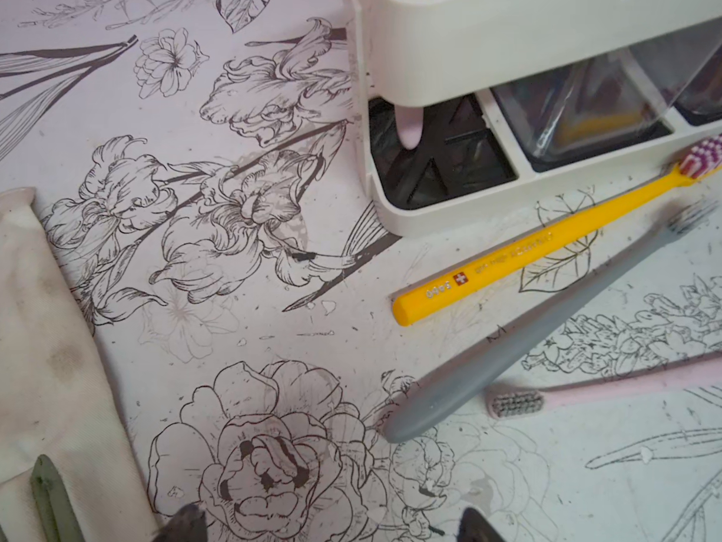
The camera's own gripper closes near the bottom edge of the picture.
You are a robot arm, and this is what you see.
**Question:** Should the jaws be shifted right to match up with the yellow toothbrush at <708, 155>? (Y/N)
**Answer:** Y

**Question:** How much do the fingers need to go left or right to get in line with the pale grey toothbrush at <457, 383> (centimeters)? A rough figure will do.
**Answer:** 6 centimeters right

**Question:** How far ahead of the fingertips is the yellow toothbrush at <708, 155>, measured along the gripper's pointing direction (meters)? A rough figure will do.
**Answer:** roughly 0.14 meters

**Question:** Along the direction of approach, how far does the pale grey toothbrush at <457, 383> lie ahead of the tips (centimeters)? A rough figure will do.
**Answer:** roughly 8 centimeters

